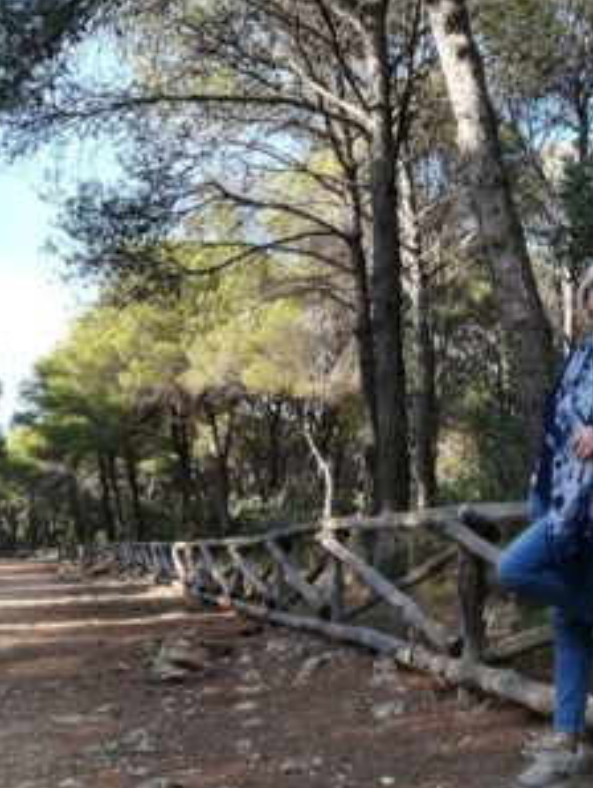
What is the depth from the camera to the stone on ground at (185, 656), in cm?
771.5
